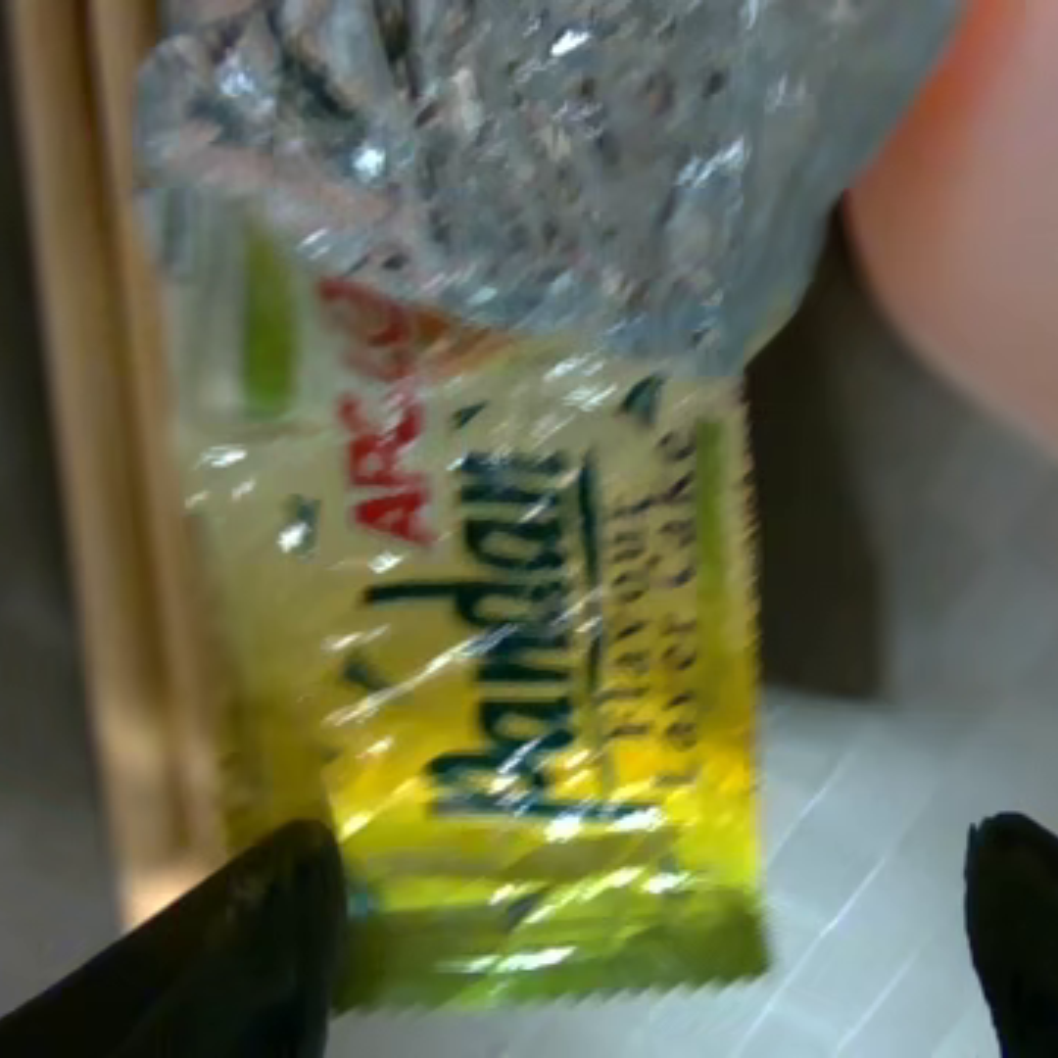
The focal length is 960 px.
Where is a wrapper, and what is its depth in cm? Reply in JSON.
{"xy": [468, 489], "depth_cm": 9.0}
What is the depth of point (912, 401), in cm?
10.4
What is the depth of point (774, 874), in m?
0.115
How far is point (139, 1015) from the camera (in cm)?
6.0
